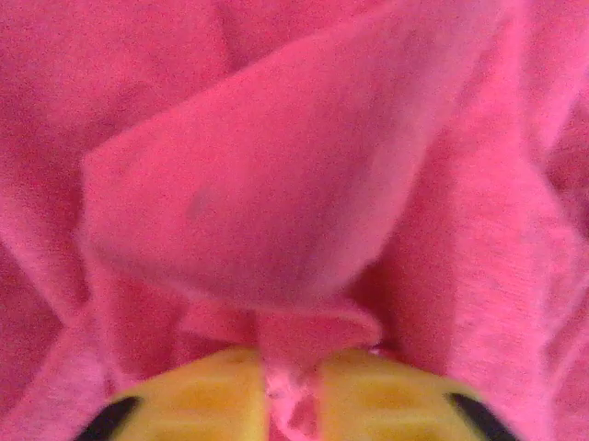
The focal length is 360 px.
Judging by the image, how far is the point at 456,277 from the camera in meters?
0.082

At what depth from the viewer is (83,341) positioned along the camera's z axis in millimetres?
91

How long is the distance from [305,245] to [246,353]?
27mm

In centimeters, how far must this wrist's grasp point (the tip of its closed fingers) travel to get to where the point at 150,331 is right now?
3.8

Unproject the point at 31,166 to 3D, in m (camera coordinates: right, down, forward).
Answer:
(-0.062, -0.013, 0.086)

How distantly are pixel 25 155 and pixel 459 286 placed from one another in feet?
0.350

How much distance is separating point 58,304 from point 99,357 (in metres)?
0.017

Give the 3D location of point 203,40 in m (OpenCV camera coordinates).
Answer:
(-0.022, -0.046, 0.092)

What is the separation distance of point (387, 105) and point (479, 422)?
65 mm

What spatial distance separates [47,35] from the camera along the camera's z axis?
0.083 metres

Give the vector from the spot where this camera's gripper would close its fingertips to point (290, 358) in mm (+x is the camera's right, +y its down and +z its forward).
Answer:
(-1, -2, -6)

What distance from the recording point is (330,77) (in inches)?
3.25

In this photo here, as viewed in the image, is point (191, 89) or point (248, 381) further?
point (191, 89)

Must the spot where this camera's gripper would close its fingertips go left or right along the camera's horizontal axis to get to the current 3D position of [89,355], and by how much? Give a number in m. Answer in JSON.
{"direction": "left", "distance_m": 0.052}

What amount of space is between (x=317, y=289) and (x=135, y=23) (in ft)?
0.258

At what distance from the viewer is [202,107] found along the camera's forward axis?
3.44 inches

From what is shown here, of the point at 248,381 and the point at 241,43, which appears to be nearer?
the point at 248,381

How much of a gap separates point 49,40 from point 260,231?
0.067 metres

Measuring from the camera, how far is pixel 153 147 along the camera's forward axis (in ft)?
0.288

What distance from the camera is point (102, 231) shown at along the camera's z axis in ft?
0.284

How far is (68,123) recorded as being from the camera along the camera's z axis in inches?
3.44

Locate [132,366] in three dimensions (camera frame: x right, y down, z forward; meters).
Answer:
(-0.040, 0.037, 0.092)

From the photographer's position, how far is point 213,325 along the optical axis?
0.092 metres
